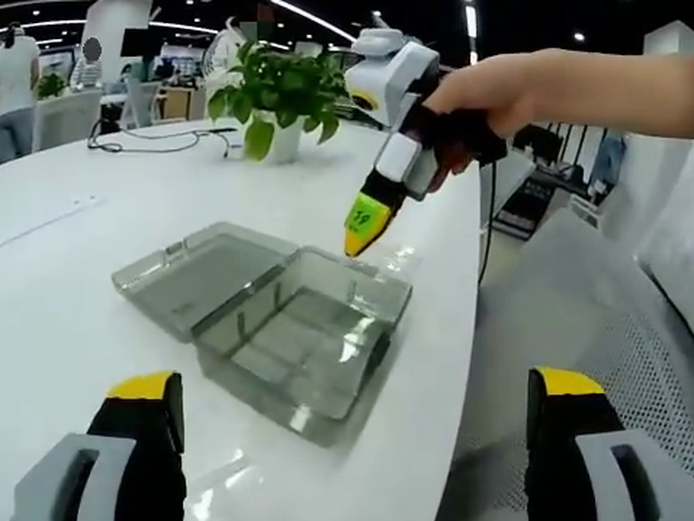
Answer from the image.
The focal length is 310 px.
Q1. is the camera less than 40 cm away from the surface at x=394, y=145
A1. yes

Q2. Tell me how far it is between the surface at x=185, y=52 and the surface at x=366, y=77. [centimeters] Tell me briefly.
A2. Roughly 566.9 cm in a straight line.

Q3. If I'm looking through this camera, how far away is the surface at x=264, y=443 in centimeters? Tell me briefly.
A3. That's 17.1 cm.

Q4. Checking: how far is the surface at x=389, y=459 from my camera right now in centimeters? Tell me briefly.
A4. Its depth is about 17.7 cm.

